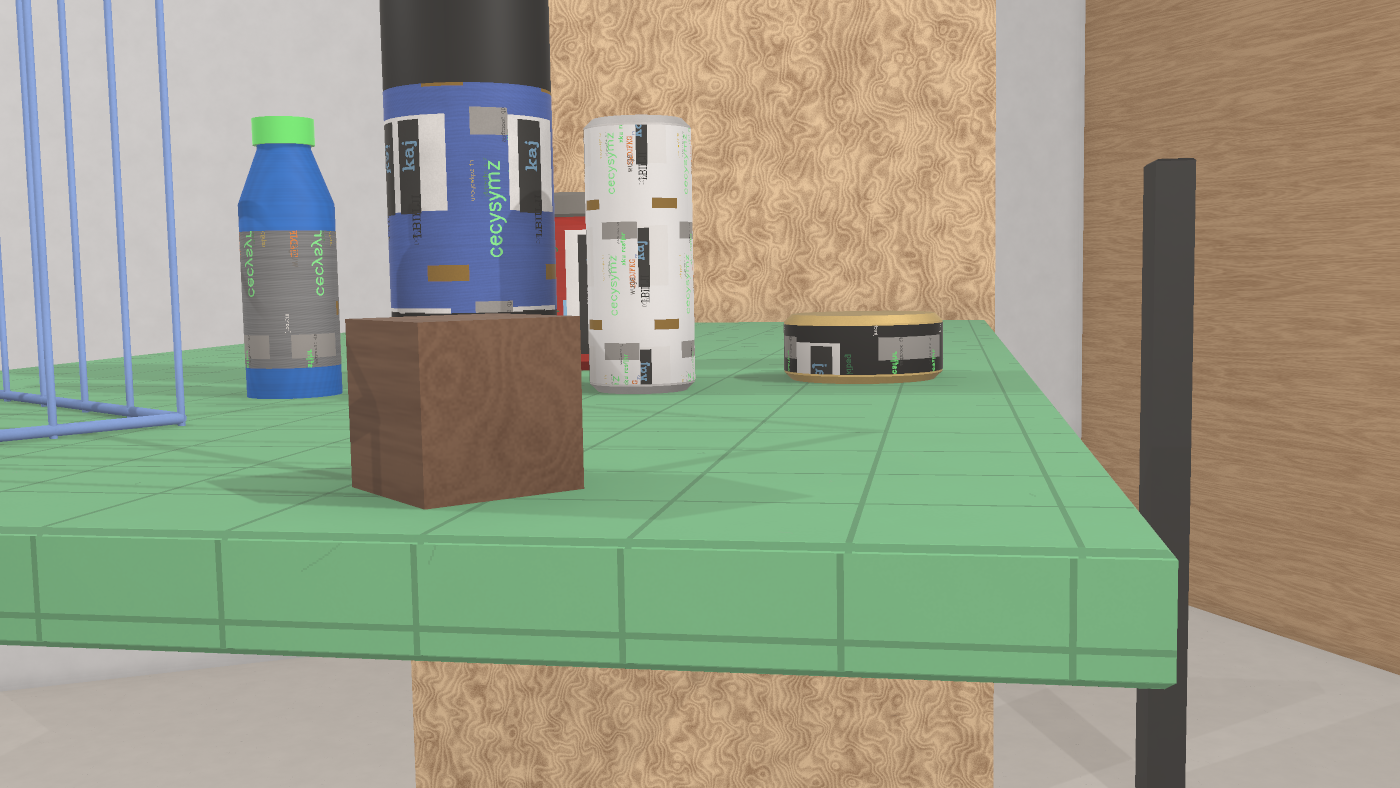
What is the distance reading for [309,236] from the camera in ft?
2.132

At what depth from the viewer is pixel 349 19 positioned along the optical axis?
10.631 ft

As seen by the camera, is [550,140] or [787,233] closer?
[550,140]

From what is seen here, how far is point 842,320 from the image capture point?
0.677 m

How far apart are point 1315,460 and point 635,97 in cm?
238.7

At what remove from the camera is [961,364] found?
804 millimetres

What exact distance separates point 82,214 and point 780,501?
312.2cm

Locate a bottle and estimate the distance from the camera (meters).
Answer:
(288,266), 0.646 meters

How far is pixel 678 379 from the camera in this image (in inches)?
25.50

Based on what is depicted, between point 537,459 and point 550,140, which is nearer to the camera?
point 537,459

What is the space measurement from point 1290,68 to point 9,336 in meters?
3.109

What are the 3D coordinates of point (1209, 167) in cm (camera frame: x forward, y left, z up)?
(352.2, -135.5, 60.2)

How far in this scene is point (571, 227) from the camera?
791 millimetres

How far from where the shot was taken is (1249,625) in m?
3.466

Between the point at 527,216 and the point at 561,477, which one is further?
the point at 527,216

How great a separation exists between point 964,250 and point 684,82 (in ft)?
1.204

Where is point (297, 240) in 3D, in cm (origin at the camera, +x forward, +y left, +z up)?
(64.7, 19.6, 7.5)

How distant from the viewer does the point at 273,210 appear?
0.643 m
